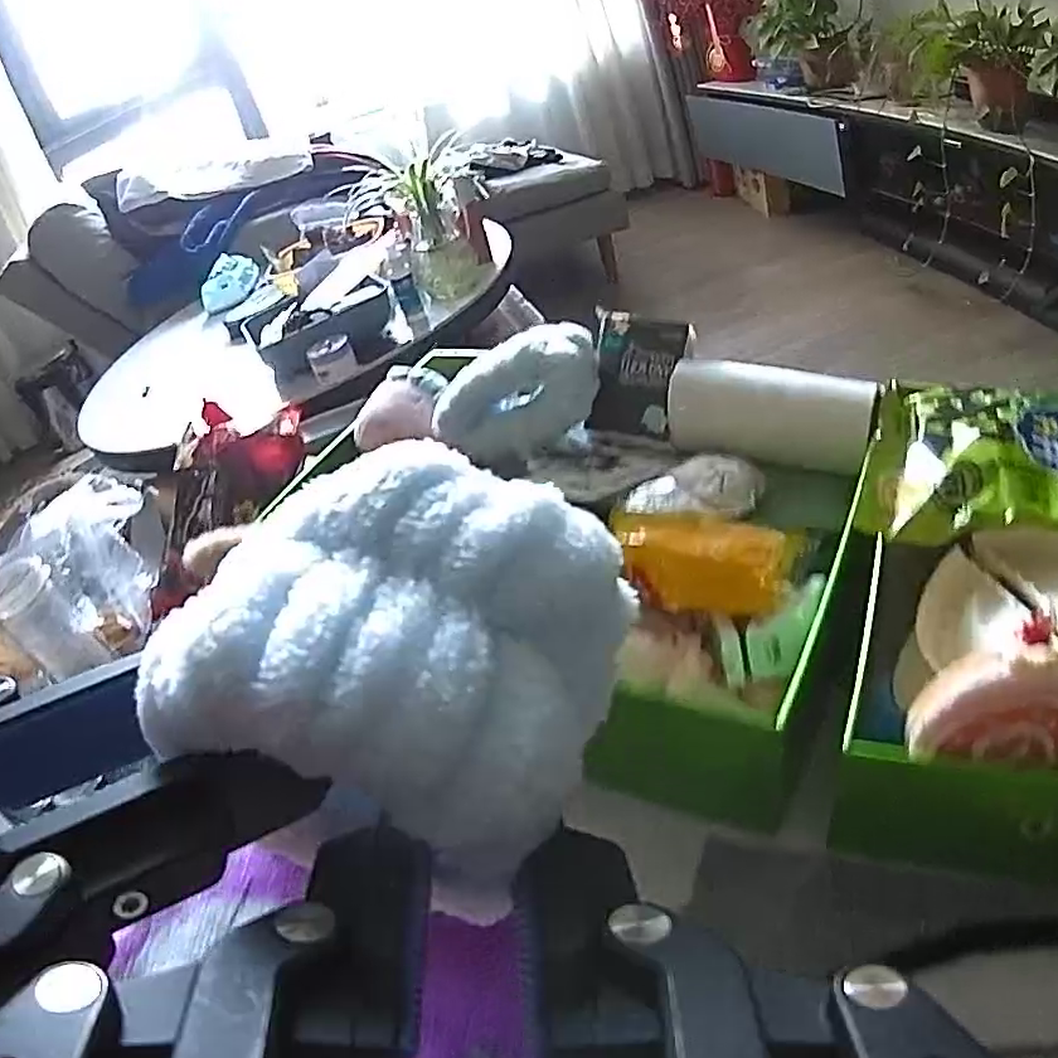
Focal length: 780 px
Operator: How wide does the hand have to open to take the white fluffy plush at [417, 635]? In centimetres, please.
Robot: ~5.6 cm
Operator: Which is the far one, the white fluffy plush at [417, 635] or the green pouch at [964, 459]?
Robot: the green pouch
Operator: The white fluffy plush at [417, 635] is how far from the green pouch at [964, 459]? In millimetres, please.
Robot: ~245 mm
